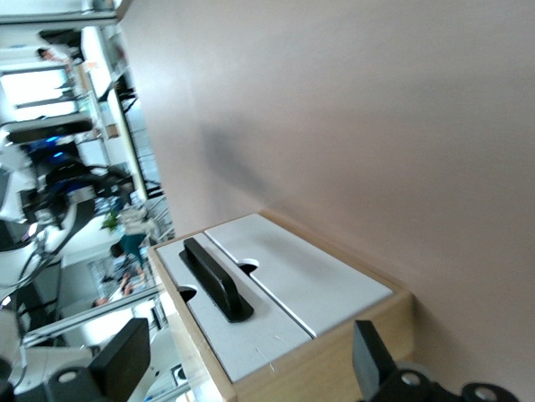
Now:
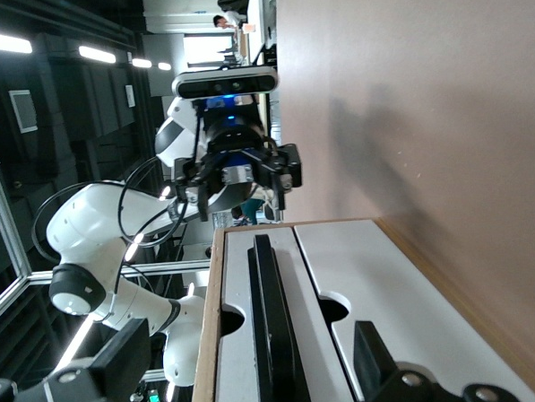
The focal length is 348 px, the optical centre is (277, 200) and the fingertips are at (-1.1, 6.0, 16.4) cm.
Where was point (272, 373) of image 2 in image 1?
[228, 299]
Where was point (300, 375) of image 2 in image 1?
[242, 298]
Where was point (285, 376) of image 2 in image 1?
[235, 299]
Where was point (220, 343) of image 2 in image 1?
[188, 304]
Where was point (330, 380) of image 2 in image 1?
[257, 296]
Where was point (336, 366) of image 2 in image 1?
[259, 290]
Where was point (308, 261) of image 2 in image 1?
[223, 248]
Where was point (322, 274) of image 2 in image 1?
[235, 251]
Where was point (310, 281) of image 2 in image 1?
[229, 258]
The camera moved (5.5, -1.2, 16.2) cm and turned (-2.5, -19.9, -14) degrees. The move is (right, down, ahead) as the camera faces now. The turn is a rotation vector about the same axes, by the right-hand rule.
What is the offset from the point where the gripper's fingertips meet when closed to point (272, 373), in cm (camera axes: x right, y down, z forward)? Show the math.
Match in image 1: (228, 299)
Lens distortion: small
With the camera's turn undone = (228, 299) rotated by (2.5, 19.9, 14) degrees = (328, 283)
Shift in y = 283 - 373 = -90 px
Pixels from centre = 283 - 200 = 83 px
Depth = (focal length * move down - pixels from centre * move ahead) / shift = (348 * (-1.2) - 83 * 16.2) / (-90) = (-417.6 - 1344.6) / (-90) = -1762.2 / (-90) = 19.6 cm
Right of the camera = (x - centre x) * depth / focal length = (272 - 277) * 19.6 / 348 = -0.3 cm
Down from the camera = (y - centre y) * depth / focal length = (373 - 200) * 19.6 / 348 = 9.7 cm
From the fingertips = (right, down, depth) - fingertips = (-0.3, 9.7, 19.6) - (-1.1, 6.0, 16.4) = (0.8, 3.7, 3.2) cm
Between the fingers? no
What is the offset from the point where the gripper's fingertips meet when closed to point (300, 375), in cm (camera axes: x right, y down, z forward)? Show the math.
Match in image 1: (242, 298)
Lens distortion: small
With the camera's turn undone = (242, 298) rotated by (2.5, 19.9, 14) degrees = (342, 287)
Shift in y = 287 - 375 = -88 px
Pixels from centre = 287 - 200 = 87 px
Depth = (focal length * move down - pixels from centre * move ahead) / shift = (348 * (-1.2) - 87 * 16.2) / (-88) = (-417.6 - 1409.4) / (-88) = -1827 / (-88) = 20.8 cm
Right of the camera = (x - centre x) * depth / focal length = (300 - 277) * 20.8 / 348 = 1.4 cm
Down from the camera = (y - centre y) * depth / focal length = (375 - 200) * 20.8 / 348 = 10.5 cm
From the fingertips = (right, down, depth) - fingertips = (1.4, 10.5, 20.8) - (-1.1, 6.0, 16.4) = (2.5, 4.5, 4.4) cm
Between the fingers? no
